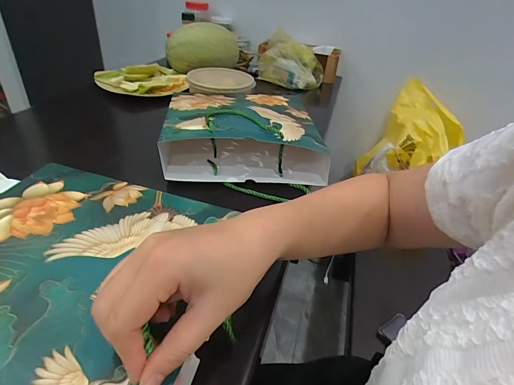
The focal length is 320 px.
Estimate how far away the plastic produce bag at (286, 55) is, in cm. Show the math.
Endpoints: (258, 68), (323, 68)
Real span ≈ 19.2 cm
Span in pixels = 323 - 258 = 65 px
Depth = focal length * real span / span in pixels = 320 * 19.2 / 65 = 94.5 cm
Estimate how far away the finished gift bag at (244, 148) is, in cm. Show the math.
Endpoints: (157, 140), (330, 156)
Real span ≈ 29.9 cm
Span in pixels = sqrt((330 - 157)^2 + (156 - 140)^2) = 174 px
Depth = focal length * real span / span in pixels = 320 * 29.9 / 174 = 55.0 cm
